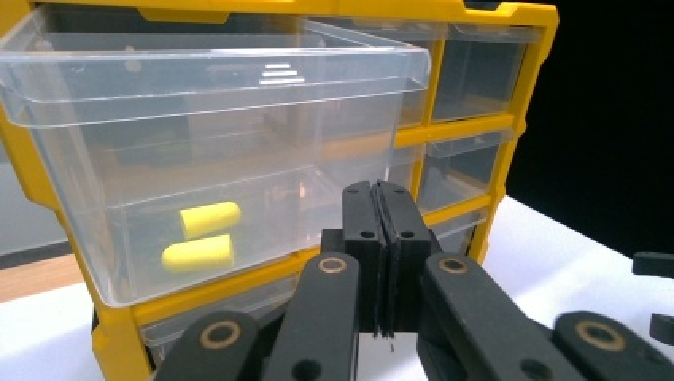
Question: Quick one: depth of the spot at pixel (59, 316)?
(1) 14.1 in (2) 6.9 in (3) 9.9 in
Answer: 1

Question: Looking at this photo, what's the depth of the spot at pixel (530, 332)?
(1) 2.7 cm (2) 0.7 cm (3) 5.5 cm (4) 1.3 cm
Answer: 3

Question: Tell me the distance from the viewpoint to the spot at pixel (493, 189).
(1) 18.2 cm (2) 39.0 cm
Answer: 2

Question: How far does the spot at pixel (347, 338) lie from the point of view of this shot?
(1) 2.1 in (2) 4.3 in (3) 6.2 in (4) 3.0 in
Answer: 1

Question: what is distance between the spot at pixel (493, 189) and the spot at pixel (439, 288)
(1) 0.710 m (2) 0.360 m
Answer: 2

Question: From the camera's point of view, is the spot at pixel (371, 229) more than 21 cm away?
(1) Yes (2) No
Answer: 2

